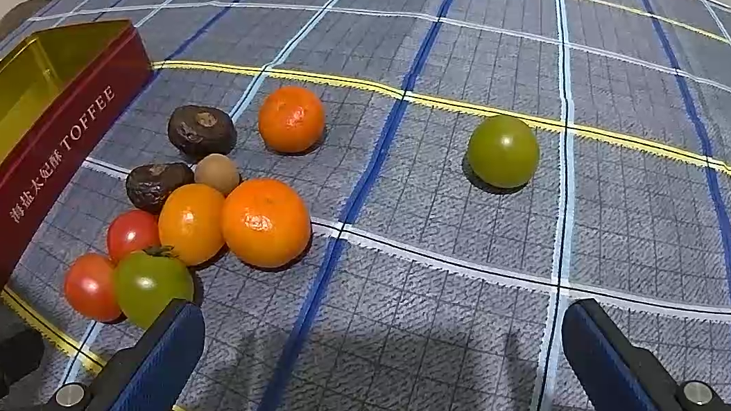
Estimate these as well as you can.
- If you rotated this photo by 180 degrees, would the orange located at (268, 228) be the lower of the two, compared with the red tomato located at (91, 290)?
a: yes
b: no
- a: yes
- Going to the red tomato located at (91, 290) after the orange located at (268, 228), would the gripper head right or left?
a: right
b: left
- b: left
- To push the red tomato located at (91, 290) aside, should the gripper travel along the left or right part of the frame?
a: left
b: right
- a: left
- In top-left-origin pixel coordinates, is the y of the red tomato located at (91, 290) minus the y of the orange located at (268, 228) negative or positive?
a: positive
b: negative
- a: positive
